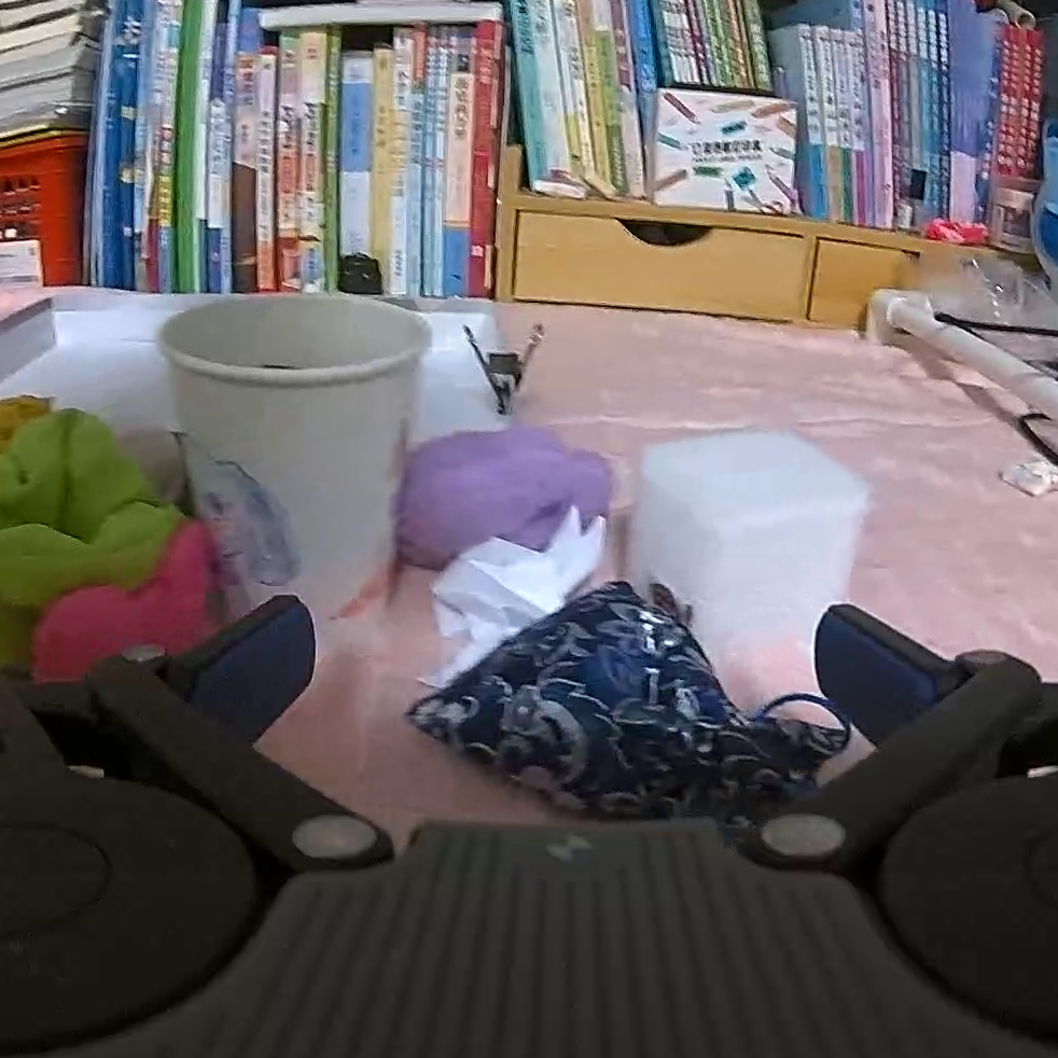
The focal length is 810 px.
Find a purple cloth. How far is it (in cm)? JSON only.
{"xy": [470, 487], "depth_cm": 23.1}
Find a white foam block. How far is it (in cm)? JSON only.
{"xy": [745, 521], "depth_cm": 20.9}
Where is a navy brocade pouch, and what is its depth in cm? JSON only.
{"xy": [601, 706], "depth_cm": 16.7}
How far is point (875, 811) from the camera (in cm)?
5.9
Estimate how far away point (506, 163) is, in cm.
61.2
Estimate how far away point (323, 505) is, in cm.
19.5
